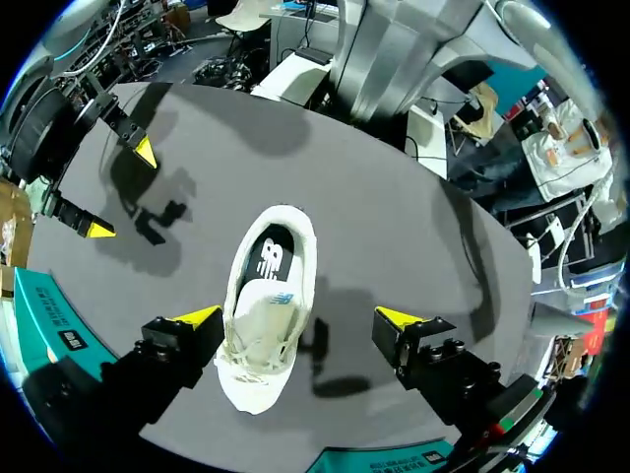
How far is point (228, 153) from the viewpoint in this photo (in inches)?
13.13

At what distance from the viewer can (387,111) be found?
616 millimetres

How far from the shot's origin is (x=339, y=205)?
1.112ft

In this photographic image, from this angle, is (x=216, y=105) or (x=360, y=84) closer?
(x=216, y=105)

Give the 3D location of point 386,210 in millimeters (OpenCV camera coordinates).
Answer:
(140, -44, 350)

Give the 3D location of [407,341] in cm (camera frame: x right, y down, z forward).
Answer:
(3.7, 3.9, 6.3)

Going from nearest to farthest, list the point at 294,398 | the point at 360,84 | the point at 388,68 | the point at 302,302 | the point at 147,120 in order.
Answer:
the point at 302,302
the point at 294,398
the point at 147,120
the point at 388,68
the point at 360,84

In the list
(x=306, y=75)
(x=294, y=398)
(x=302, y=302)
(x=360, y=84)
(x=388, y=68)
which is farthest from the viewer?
(x=306, y=75)

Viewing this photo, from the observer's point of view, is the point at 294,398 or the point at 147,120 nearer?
the point at 294,398

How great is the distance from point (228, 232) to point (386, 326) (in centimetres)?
27.5

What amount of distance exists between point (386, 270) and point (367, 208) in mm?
110

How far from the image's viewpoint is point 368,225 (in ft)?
1.111

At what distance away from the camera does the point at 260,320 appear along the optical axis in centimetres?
19.7

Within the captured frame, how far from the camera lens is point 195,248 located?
0.291 meters

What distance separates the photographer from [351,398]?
0.268 metres

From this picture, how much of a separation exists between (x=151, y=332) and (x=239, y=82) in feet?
5.263

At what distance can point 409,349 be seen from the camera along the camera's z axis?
0.198ft

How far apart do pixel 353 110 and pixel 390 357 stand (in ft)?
2.494

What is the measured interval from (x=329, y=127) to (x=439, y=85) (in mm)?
828

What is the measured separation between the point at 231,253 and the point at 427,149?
2.649ft

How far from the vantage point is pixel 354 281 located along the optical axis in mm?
315

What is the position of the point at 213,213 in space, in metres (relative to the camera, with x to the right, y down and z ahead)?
(-0.149, -0.035, 0.307)

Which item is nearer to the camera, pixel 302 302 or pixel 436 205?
pixel 302 302
